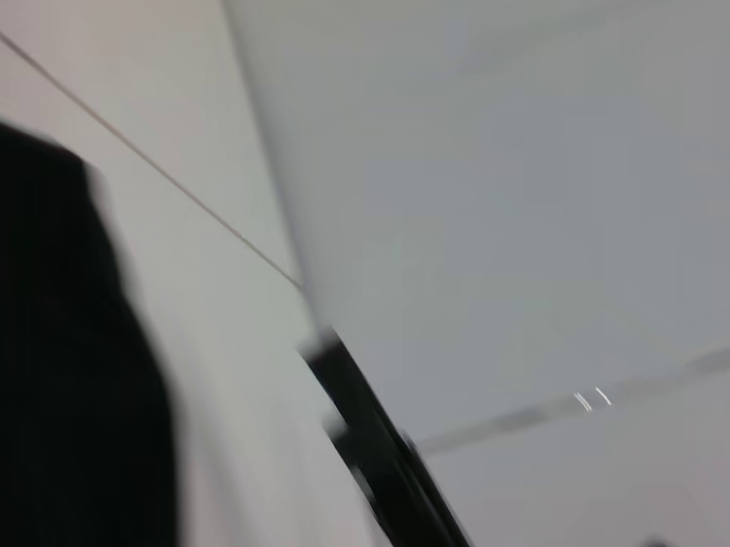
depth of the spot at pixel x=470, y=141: 80cm
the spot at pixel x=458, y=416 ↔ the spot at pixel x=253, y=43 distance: 47cm
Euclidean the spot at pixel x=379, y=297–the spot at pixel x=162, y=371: 42cm
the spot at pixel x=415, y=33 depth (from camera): 83cm
